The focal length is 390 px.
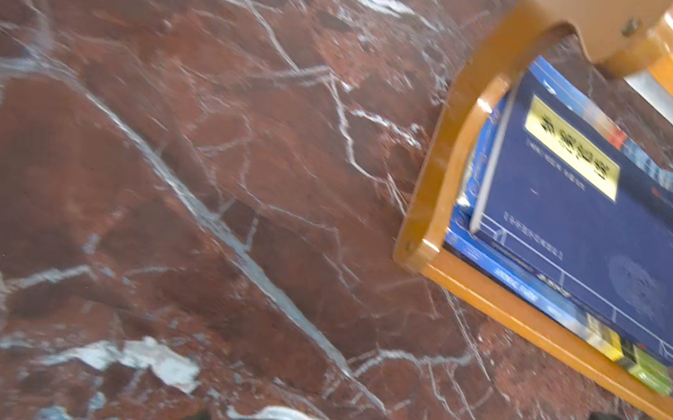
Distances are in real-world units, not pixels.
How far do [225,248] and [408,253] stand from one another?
3.73 inches

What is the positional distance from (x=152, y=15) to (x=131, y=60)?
0.03 meters

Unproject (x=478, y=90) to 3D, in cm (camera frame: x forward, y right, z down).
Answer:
(23.9, 9.3, -7.2)

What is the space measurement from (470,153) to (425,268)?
0.238ft

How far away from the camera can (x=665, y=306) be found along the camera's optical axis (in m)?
0.25

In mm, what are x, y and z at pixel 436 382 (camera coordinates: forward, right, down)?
(219, 59, 94)

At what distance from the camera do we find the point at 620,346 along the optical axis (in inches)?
9.40

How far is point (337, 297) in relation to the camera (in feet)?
0.71

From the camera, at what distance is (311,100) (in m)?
0.26

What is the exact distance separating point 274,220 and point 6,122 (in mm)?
119

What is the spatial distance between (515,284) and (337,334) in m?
0.11

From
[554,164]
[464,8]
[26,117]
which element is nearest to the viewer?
[26,117]

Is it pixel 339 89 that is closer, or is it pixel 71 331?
pixel 71 331

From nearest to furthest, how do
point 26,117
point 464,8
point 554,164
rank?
point 26,117, point 554,164, point 464,8

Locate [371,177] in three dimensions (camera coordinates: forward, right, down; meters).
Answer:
(0.253, 0.025, -0.019)

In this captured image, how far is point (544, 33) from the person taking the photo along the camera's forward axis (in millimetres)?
193

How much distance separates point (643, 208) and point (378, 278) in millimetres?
218

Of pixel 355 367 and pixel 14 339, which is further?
pixel 355 367

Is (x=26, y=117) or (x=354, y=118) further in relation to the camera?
(x=354, y=118)

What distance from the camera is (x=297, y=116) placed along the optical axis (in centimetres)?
24.9

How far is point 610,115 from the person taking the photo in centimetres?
40.2

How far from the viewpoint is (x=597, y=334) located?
23.4cm

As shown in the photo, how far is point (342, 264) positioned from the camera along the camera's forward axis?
225 millimetres
